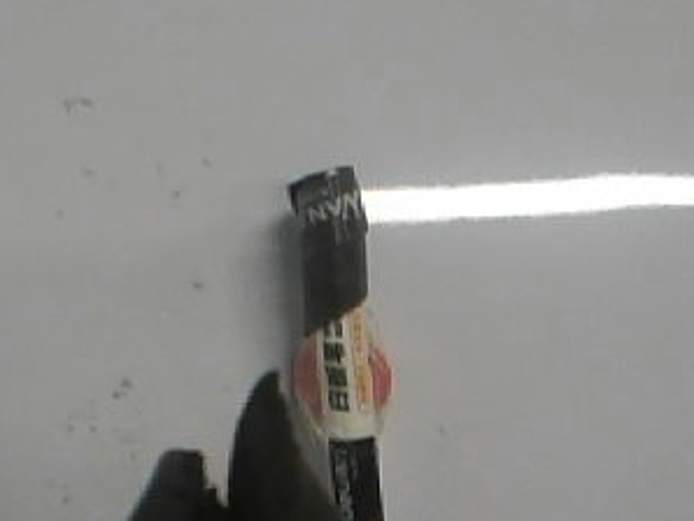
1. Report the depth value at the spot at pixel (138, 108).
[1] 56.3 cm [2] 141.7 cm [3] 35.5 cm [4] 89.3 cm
3
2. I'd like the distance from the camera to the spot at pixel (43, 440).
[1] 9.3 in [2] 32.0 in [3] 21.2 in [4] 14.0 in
4
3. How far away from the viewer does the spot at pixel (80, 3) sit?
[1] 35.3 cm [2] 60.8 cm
1
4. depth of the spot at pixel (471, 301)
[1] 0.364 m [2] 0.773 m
1
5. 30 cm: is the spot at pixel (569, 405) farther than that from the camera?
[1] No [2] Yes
2
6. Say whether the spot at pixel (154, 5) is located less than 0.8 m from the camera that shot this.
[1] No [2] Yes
2
